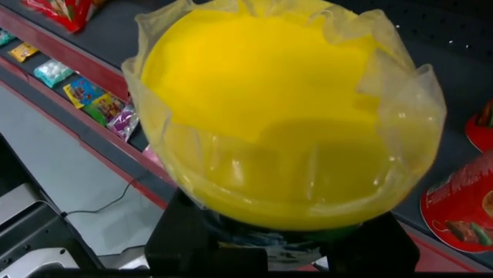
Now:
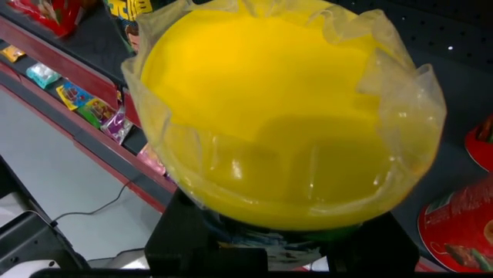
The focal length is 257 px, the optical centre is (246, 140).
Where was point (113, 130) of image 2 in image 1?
[119, 128]
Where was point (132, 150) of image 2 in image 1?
[138, 147]
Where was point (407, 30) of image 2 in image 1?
[408, 24]
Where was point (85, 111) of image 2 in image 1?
[92, 109]
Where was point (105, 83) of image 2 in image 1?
[117, 76]
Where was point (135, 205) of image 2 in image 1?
[139, 203]
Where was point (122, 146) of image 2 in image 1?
[128, 143]
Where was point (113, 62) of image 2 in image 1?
[124, 56]
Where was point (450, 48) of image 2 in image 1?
[450, 42]
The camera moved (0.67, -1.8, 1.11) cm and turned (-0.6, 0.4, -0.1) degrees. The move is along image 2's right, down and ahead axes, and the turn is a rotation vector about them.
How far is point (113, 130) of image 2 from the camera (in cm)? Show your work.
In image 1: (119, 128)
Lens distortion: small
With the camera's turn undone = (119, 128) rotated by (0.6, -0.4, 0.1) degrees = (117, 125)
Parallax in y = 125 − 130 = -5 px, too small to triangulate
Depth by eye ≈ 80.0 cm
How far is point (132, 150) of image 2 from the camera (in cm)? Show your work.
In image 1: (138, 147)
Lens distortion: small
With the camera's turn undone = (138, 147) rotated by (0.6, -0.4, 0.1) degrees = (136, 144)
Parallax in y = 144 − 150 = -6 px, too small to triangulate
Depth by eye ≈ 77.8 cm
